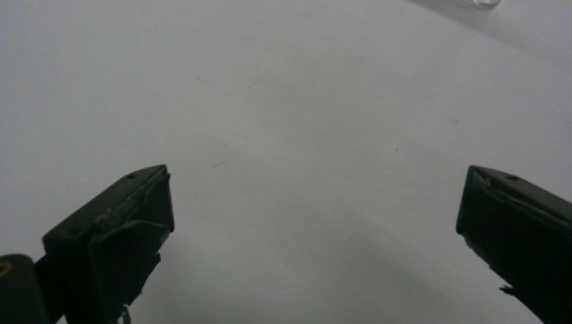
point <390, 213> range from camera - 13.8 centimeters
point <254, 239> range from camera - 13.5 centimeters
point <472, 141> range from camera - 15.2 centimeters
